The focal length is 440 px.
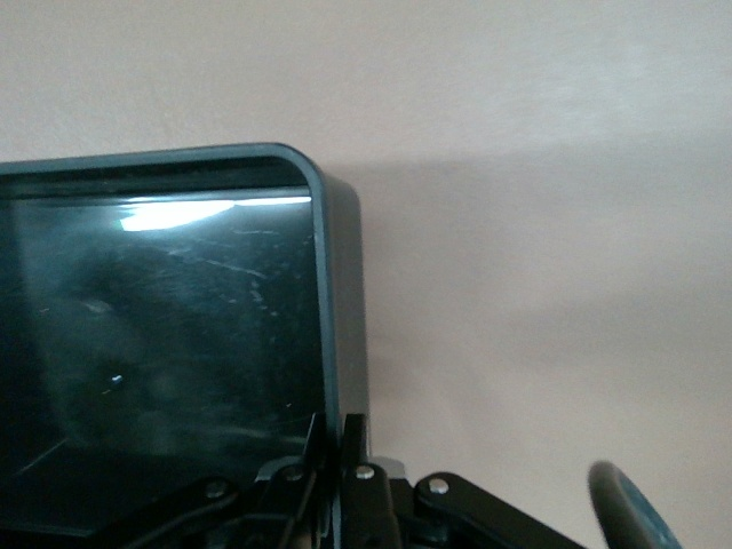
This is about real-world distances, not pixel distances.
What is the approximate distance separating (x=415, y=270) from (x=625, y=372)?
5.50 inches

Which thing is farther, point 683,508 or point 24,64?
point 683,508

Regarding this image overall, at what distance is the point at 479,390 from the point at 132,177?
0.713ft

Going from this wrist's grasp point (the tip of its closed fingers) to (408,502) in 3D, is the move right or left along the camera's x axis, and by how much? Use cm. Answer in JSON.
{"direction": "right", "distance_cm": 2.1}

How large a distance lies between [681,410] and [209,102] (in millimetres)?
329

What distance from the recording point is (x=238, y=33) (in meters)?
0.233

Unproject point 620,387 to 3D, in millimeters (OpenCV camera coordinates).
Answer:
(151, 67, 264)

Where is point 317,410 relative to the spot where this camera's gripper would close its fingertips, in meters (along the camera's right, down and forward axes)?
(-0.017, 0.013, 0.076)

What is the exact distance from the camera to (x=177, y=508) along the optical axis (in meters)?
0.102

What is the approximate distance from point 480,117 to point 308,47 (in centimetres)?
9.9

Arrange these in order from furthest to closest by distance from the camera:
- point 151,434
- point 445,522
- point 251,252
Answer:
point 151,434 > point 251,252 > point 445,522

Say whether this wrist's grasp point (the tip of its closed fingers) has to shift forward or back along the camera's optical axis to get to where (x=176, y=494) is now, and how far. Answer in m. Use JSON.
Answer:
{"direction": "back", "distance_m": 0.055}

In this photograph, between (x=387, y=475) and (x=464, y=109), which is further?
(x=464, y=109)

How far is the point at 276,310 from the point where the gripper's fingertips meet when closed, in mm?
87

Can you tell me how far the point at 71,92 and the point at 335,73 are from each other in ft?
0.485

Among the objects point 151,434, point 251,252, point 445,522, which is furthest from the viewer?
point 151,434

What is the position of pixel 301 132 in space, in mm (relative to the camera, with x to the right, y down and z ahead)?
(-37, -79, 242)

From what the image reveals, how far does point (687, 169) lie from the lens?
0.234 metres

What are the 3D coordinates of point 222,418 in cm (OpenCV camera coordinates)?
(-8.3, 8.0, 24.9)

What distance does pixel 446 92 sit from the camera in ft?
0.766

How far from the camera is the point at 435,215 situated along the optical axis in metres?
0.248

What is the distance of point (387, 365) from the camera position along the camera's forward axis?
0.270 meters

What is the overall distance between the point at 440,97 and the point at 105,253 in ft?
0.648

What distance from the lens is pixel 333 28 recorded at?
0.230 m

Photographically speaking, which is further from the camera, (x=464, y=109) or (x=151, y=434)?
(x=151, y=434)

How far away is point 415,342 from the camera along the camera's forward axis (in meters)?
0.266

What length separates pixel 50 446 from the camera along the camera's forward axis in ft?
0.925
